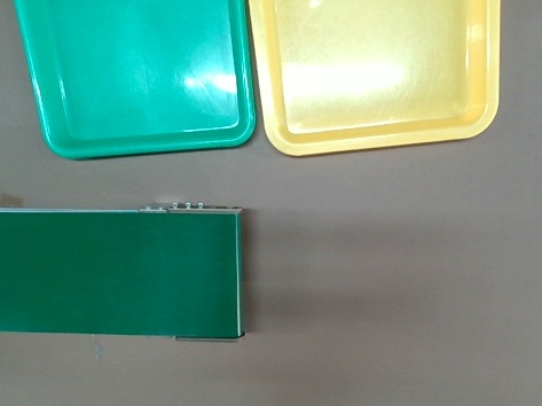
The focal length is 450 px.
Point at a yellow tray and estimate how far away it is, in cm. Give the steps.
Location: (362, 70)
Edge pixels: (258, 72), (497, 72)
Apparent size = 497 − 258 = 239 px
Physical size ≈ 26.7 cm
Distance from the camera = focal length × physical size ÷ apparent size = 450 × 26.7 ÷ 239 = 50.3 cm
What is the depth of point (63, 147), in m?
0.526
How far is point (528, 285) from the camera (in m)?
0.575
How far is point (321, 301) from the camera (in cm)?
58.9
